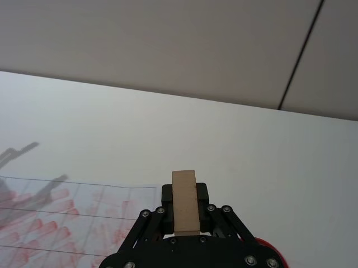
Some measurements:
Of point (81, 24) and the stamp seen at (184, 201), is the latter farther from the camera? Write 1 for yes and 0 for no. 0
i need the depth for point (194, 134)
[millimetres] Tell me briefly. Along the camera's viewing axis, point (194, 134) is 325 mm out.
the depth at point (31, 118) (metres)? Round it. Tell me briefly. The estimated depth of point (31, 118) from the camera is 0.35 m.
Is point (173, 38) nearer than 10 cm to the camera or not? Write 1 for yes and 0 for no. 0
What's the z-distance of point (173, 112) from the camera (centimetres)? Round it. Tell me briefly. Point (173, 112) has a depth from the camera of 35 cm.
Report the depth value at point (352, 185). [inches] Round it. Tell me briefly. Looking through the camera, point (352, 185) is about 11 in away.
